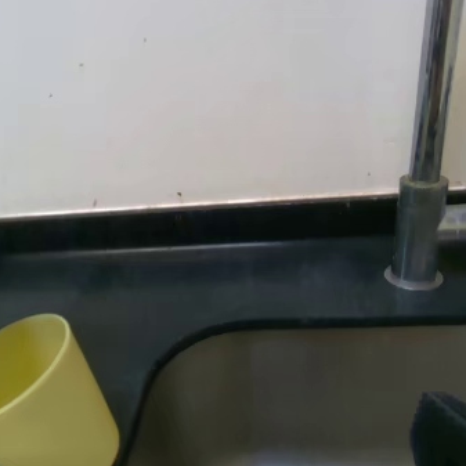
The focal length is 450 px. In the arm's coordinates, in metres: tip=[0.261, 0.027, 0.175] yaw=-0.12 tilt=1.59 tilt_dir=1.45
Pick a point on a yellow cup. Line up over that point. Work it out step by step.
Yellow cup: at (46, 430)
Going straight down, the gripper lands: below the image
Error right in the image: about -0.085 m
Error up in the image: about 0.073 m
Image right, in the arm's axes = (cos(yaw), sin(yaw)) = (cos(-0.12), sin(-0.12)) = (0.993, -0.120)
Image up, in the arm's axes = (-sin(yaw), cos(yaw)) = (0.120, 0.993)
Move = error right * image right + error up * image up = -0.085 * (0.993, -0.120) + 0.073 * (0.120, 0.993) = (-0.076, 0.083) m
Goal = tip + move = (0.261, 0.027) + (-0.076, 0.083) = (0.185, 0.110) m
Distance to move = sqrt((-0.076)^2 + 0.083^2) = 0.113 m
Already lined up (within 0.02 m)? 0.113 >= 0.02, so no
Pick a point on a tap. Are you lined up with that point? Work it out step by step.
Tap: at (433, 223)
Going straight down, the gripper lands: below the image
Error right in the image: about 0.177 m
Error up in the image: about 0.264 m
Image right, in the arm's axes = (cos(yaw), sin(yaw)) = (cos(-0.12), sin(-0.12)) = (0.993, -0.120)
Image up, in the arm's axes = (-sin(yaw), cos(yaw)) = (0.120, 0.993)
Move = error right * image right + error up * image up = 0.177 * (0.993, -0.120) + 0.264 * (0.120, 0.993) = (0.207, 0.241) m
Goal = tip + move = (0.261, 0.027) + (0.207, 0.241) = (0.468, 0.268) m
Distance to move = sqrt(0.207^2 + 0.241^2) = 0.318 m
Lined up (within 0.02 m)? 0.318 >= 0.02, so no
